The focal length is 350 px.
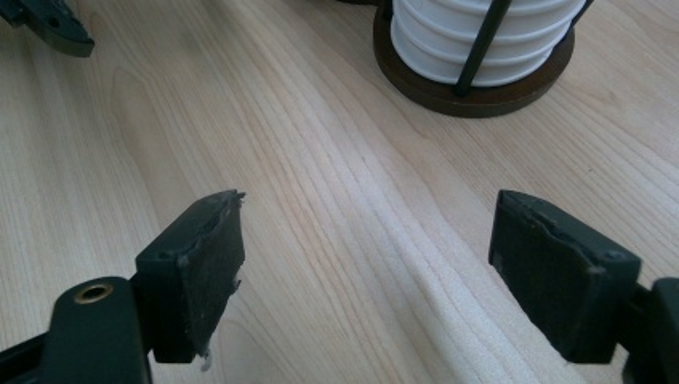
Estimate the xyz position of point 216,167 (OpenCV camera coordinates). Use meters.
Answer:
(-0.065, -0.013, 0.185)

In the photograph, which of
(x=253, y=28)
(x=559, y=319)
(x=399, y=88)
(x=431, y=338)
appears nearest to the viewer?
(x=559, y=319)

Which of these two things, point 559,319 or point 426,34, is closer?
point 559,319

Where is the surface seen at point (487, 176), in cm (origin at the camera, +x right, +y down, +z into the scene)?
(7.3, -0.7, 17.1)

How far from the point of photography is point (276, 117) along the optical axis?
19.4 centimetres

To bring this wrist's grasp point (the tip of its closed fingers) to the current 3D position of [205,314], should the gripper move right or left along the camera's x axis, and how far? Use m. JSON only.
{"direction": "left", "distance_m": 0.037}

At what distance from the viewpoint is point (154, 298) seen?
65mm

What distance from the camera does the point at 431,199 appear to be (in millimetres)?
169

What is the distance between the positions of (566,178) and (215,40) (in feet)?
0.707

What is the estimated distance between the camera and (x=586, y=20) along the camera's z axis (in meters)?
0.203

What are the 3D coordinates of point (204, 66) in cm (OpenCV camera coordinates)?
(-8.3, -7.7, 21.3)

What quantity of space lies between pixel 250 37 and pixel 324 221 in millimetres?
132

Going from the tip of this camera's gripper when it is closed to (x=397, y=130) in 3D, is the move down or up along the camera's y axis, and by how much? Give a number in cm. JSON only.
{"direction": "up", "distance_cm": 3.9}

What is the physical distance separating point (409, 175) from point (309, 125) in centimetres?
6.0

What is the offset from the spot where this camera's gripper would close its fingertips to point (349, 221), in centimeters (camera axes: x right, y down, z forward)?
(-0.3, 0.8, 5.6)

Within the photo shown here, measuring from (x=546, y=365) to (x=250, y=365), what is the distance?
121 millimetres

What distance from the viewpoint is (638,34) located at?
196 millimetres

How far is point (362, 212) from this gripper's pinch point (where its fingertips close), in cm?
5.7

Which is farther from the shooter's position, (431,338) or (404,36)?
(404,36)

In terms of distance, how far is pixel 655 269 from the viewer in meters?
0.149

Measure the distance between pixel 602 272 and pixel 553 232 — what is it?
0.013 metres

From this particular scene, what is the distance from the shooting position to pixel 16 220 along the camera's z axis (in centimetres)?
18.3

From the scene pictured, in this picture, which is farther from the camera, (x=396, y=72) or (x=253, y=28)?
(x=253, y=28)

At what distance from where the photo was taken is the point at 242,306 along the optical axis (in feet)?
0.514

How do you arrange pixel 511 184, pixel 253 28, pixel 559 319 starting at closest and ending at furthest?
pixel 559 319 < pixel 511 184 < pixel 253 28

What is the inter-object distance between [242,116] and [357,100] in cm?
6.6

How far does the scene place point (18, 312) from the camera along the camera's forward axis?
0.163 m
